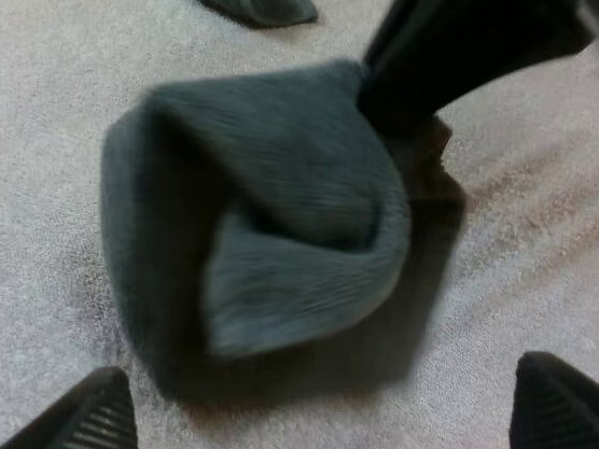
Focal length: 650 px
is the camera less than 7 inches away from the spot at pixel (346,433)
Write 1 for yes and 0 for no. 0
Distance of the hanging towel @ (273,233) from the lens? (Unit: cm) Depth: 22.3 centimetres.
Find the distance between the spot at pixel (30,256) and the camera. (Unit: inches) Its depth is about 15.8 inches.
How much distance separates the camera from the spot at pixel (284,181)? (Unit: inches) It's about 8.4 inches away.
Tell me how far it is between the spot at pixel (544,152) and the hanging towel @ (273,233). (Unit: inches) I get 14.0 inches.
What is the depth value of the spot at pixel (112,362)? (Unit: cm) Its depth is about 37.0 centimetres.
